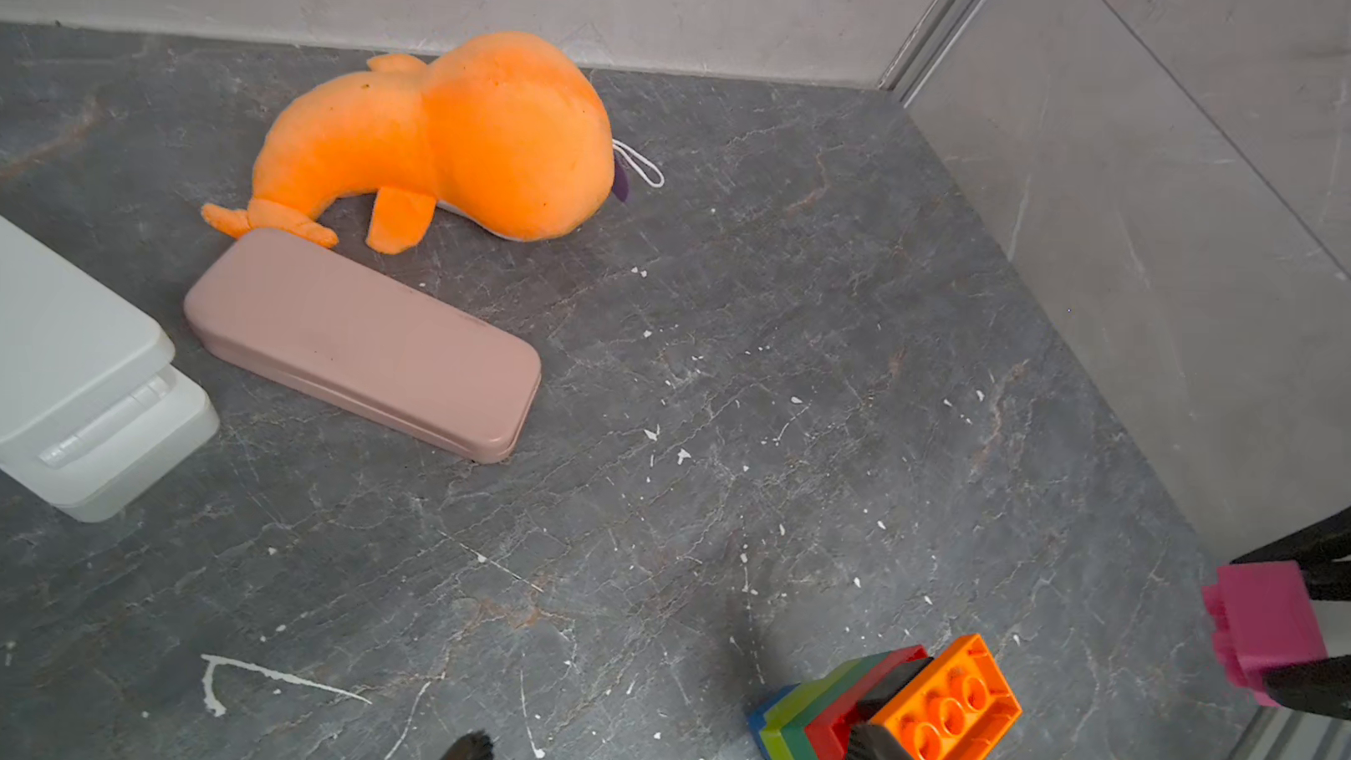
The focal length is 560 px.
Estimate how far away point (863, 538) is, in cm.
39.1
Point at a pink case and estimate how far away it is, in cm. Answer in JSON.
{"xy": [303, 317], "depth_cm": 27.7}
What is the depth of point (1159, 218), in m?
0.566
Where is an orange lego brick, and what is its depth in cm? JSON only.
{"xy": [950, 717], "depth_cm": 21.0}
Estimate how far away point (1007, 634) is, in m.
0.404
